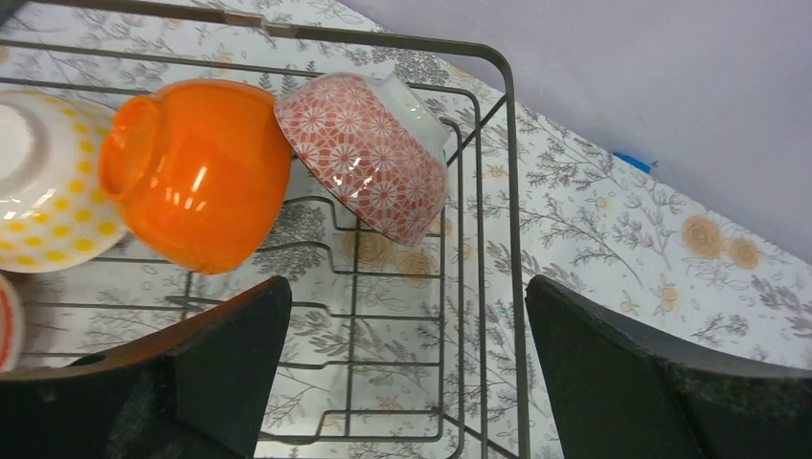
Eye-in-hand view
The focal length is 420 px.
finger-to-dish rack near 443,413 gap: 182 millimeters
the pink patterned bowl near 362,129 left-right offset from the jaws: left: 22 millimeters
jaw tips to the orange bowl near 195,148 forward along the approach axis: 75 millimeters
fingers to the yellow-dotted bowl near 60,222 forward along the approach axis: 74 millimeters
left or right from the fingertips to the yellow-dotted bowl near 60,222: left
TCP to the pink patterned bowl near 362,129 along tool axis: 82 millimeters
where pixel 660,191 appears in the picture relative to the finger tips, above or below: above
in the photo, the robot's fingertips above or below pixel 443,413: above
